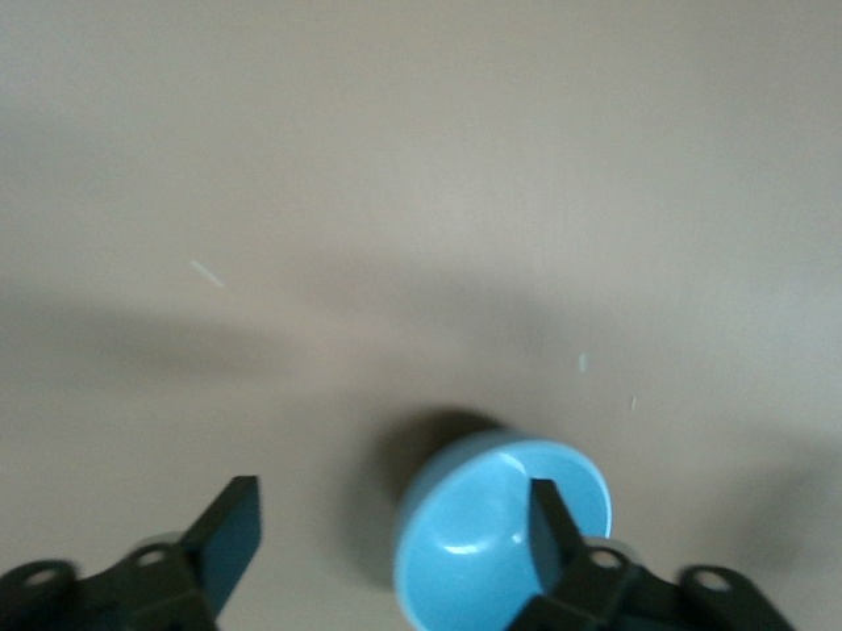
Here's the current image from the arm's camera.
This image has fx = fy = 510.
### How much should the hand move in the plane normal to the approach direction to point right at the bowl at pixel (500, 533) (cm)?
5.7cm to the right / 8.4cm down

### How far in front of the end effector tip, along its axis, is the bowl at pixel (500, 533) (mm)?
147mm

